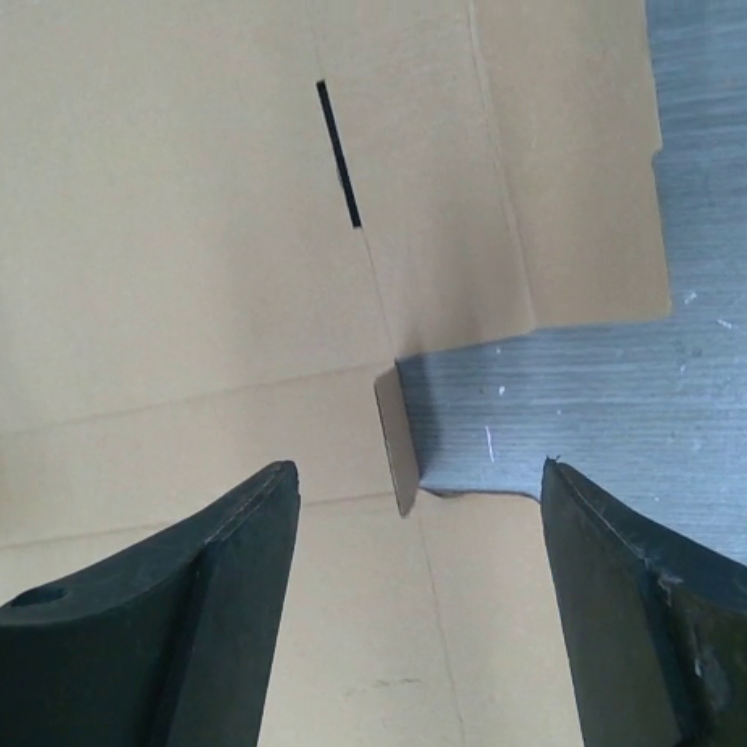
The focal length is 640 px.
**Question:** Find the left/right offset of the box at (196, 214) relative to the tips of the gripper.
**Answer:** 0.106m left

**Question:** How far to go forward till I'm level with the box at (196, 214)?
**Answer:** roughly 0.178m

